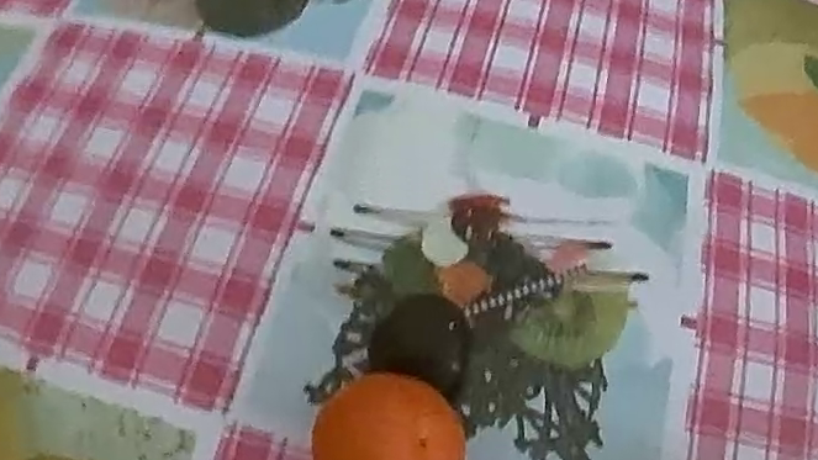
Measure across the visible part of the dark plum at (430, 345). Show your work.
Real size ~ 2.5 cm
Edge pixels: (376, 323), (468, 361)
Size in the image = sqrt((468 - 376)**2 + (361 - 323)**2) = 100 px
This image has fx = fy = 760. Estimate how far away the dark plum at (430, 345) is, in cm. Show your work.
Distance = focal length * real size / size in the image = 760 * 2.5 / 100 = 19.0 cm
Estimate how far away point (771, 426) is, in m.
0.211
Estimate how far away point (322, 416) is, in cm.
17.1
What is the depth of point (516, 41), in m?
0.259
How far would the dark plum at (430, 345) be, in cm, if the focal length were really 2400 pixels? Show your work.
Distance = focal length * real size / size in the image = 2400 * 2.5 / 100 = 60.0 cm
